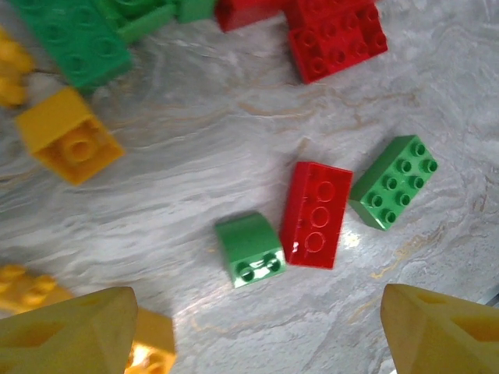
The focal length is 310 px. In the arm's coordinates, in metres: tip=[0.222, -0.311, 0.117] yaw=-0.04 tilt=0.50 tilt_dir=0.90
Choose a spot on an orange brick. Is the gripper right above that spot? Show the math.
Orange brick: at (69, 134)
Where the gripper would land: (206, 235)
Error right in the picture ~ -0.068 m
Error up in the picture ~ 0.057 m
Picture right, in the arm's axes = (cos(yaw), sin(yaw)) = (cos(-0.04), sin(-0.04)) = (0.999, -0.040)
Picture up, in the arm's axes = (-sin(yaw), cos(yaw)) = (0.040, 0.999)
Move = error right * picture right + error up * picture up = -0.068 * (0.999, -0.040) + 0.057 * (0.040, 0.999) = (-0.066, 0.060) m
Goal = tip + move = (0.222, -0.311) + (-0.066, 0.060) = (0.156, -0.251) m
Distance to move = sqrt((-0.066)**2 + 0.060**2) = 0.089 m
Lined up (within 0.02 m)? 0.089 >= 0.02, so no
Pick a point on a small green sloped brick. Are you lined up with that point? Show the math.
Small green sloped brick: at (249, 249)
Where the gripper would land: (206, 235)
Error right in the picture ~ 0.020 m
Error up in the picture ~ -0.004 m
Picture right, in the arm's axes = (cos(yaw), sin(yaw)) = (cos(-0.04), sin(-0.04)) = (0.999, -0.040)
Picture up, in the arm's axes = (-sin(yaw), cos(yaw)) = (0.040, 0.999)
Move = error right * picture right + error up * picture up = 0.020 * (0.999, -0.040) + (-0.004) * (0.040, 0.999) = (0.020, -0.005) m
Goal = tip + move = (0.222, -0.311) + (0.020, -0.005) = (0.242, -0.316) m
Distance to move = sqrt(0.020**2 + (-0.005)**2) = 0.021 m
Lined up (within 0.02 m)? 0.021 >= 0.02, so no
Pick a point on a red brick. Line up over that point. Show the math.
Red brick: at (316, 214)
Where the gripper would land: (206, 235)
Error right in the picture ~ 0.067 m
Error up in the picture ~ 0.013 m
Picture right, in the arm's axes = (cos(yaw), sin(yaw)) = (cos(-0.04), sin(-0.04)) = (0.999, -0.040)
Picture up, in the arm's axes = (-sin(yaw), cos(yaw)) = (0.040, 0.999)
Move = error right * picture right + error up * picture up = 0.067 * (0.999, -0.040) + 0.013 * (0.040, 0.999) = (0.067, 0.010) m
Goal = tip + move = (0.222, -0.311) + (0.067, 0.010) = (0.289, -0.301) m
Distance to move = sqrt(0.067**2 + 0.010**2) = 0.068 m
Already lined up (within 0.02 m)? 0.068 >= 0.02, so no
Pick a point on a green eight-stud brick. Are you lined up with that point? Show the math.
Green eight-stud brick: at (394, 181)
Where the gripper would land: (206, 235)
Error right in the picture ~ 0.123 m
Error up in the picture ~ 0.033 m
Picture right, in the arm's axes = (cos(yaw), sin(yaw)) = (cos(-0.04), sin(-0.04)) = (0.999, -0.040)
Picture up, in the arm's axes = (-sin(yaw), cos(yaw)) = (0.040, 0.999)
Move = error right * picture right + error up * picture up = 0.123 * (0.999, -0.040) + 0.033 * (0.040, 0.999) = (0.124, 0.028) m
Goal = tip + move = (0.222, -0.311) + (0.124, 0.028) = (0.346, -0.283) m
Distance to move = sqrt(0.124**2 + 0.028**2) = 0.127 m
Lined up (within 0.02 m)? 0.127 >= 0.02, so no
